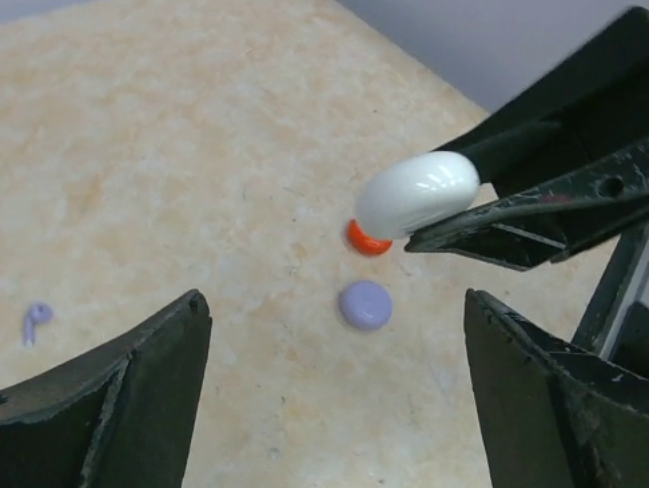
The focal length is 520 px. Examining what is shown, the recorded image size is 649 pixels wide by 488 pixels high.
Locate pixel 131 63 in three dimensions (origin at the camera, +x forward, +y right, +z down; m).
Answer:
(0.609, -0.226, -0.211)

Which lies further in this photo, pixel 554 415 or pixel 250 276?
pixel 250 276

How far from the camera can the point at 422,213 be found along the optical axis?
190 millimetres

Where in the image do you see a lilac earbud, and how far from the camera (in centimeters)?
(35,317), 40.1 centimeters

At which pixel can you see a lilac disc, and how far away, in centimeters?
[365, 305], 48.6 centimeters

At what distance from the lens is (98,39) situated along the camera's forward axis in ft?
2.018

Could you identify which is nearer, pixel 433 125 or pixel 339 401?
pixel 339 401

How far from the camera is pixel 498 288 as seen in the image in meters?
0.579

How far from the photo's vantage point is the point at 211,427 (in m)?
0.402

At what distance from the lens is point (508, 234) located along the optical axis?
0.233 meters

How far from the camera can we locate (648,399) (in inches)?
2.88

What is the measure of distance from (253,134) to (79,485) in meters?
0.551

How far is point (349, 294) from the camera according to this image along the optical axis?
19.36 inches

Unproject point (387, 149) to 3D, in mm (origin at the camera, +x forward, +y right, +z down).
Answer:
(661, 81, -121)

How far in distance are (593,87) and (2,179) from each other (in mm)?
479

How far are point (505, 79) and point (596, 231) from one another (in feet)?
2.104

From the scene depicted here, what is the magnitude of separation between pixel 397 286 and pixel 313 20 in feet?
1.521

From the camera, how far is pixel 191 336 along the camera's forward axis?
0.131 metres

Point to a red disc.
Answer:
[363, 241]

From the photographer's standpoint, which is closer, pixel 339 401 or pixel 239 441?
pixel 239 441
